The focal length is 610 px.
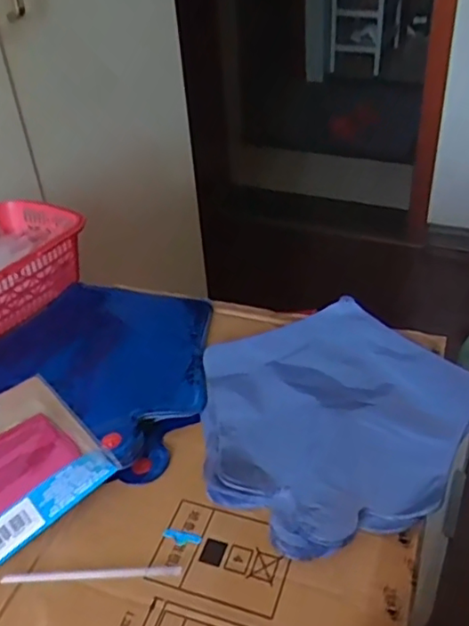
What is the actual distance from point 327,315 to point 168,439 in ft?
0.702

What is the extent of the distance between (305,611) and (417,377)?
242mm

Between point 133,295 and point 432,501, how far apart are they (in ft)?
1.269

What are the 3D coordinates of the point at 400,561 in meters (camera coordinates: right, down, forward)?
(0.113, 0.170, 0.413)

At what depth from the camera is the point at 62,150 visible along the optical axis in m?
1.290

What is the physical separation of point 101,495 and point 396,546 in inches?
8.66

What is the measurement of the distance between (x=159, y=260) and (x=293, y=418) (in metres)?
1.077

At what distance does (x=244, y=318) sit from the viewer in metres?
0.645

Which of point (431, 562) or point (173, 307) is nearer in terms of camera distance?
point (173, 307)

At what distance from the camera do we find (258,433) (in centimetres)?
49.2

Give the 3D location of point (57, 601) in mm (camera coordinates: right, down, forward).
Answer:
(-115, 187, 400)

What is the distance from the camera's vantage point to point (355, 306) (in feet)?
2.047

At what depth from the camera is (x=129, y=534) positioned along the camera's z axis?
43.8 cm

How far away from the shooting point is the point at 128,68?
1.177 m

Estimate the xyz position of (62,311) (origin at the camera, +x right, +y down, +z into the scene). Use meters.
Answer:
(-0.189, -0.002, 0.685)

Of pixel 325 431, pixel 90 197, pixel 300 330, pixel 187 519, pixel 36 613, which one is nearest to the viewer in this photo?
pixel 36 613

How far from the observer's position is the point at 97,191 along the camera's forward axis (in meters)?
1.369

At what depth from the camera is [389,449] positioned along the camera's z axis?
482 mm

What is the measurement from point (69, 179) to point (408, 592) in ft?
3.794

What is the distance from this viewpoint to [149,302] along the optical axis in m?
0.677

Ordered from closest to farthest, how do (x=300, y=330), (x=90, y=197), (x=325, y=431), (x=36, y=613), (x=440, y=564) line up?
(x=36, y=613) → (x=325, y=431) → (x=300, y=330) → (x=440, y=564) → (x=90, y=197)

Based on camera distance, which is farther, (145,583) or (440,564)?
(440,564)
